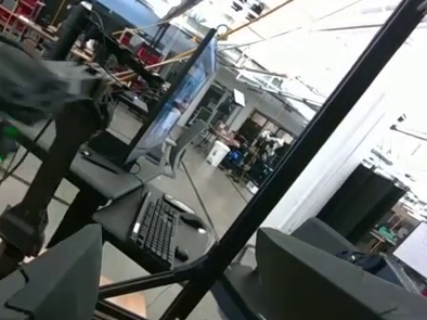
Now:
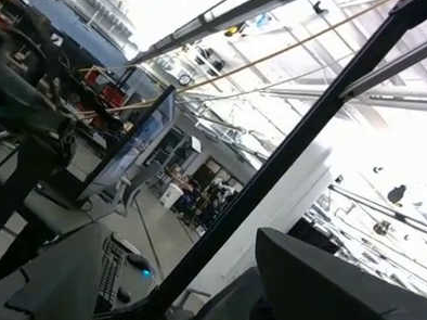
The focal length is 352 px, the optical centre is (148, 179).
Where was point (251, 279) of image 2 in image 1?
[309, 233]
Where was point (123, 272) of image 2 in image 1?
[178, 232]
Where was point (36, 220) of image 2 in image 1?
[87, 187]
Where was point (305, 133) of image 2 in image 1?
[374, 59]
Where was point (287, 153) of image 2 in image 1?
[354, 84]
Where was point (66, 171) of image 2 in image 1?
[110, 135]
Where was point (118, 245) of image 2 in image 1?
[171, 206]
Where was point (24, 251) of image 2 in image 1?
[78, 218]
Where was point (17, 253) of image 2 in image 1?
[73, 220]
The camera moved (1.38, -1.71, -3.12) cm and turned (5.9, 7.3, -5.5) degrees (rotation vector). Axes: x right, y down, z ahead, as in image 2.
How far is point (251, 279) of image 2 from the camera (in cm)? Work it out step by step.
Match in image 1: (309, 233)
Lens distortion: small
With the camera's turn undone = (309, 233) rotated by (-5.9, -7.3, 5.5) degrees = (253, 280)
Disparity in x = 253 − 251 = 2 px, too small to triangulate
Estimated depth ≈ 232.5 cm
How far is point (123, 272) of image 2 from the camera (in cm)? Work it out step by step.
Match in image 1: (178, 232)
Lens distortion: small
With the camera's turn undone = (178, 232) rotated by (-5.9, -7.3, 5.5) degrees = (126, 270)
Disparity in x = 126 − 123 = 3 px, too small to triangulate
Estimated depth ≈ 125.2 cm
